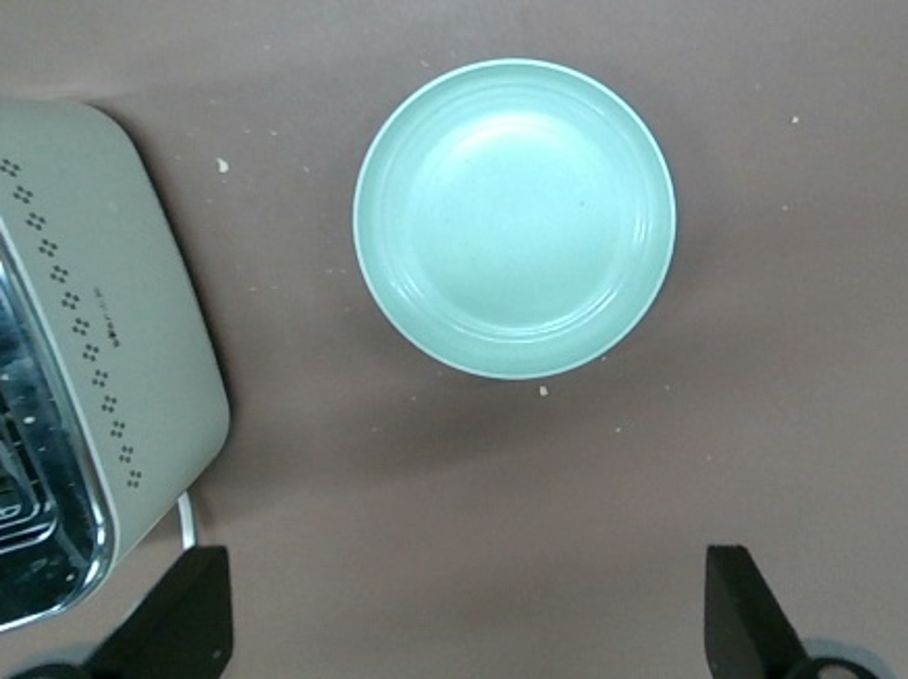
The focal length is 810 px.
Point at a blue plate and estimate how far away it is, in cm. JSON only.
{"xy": [512, 198], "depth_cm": 51.0}
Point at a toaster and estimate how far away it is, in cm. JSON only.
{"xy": [38, 372], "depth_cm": 34.8}
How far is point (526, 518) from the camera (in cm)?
55.4
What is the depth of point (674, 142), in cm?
51.2
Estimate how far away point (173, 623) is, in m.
0.126
